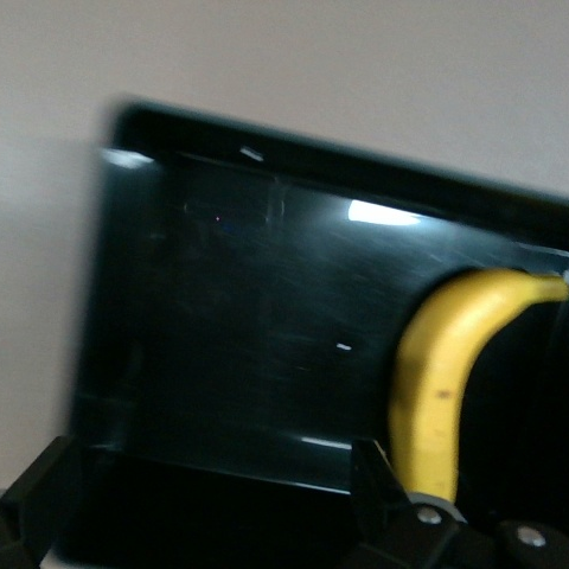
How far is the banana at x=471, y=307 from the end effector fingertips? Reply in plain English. The distance separating the banana at x=471, y=307 from the fingertips is 8.2 in.
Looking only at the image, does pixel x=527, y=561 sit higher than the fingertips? No.
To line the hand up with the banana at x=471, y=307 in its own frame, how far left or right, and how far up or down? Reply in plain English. Aligning the claw with the banana at x=471, y=307 in the end effector's frame takes 6.1 in to the right and 1.5 in up.
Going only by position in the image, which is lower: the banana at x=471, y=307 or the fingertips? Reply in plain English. In the image, the fingertips appear lower than the banana at x=471, y=307.
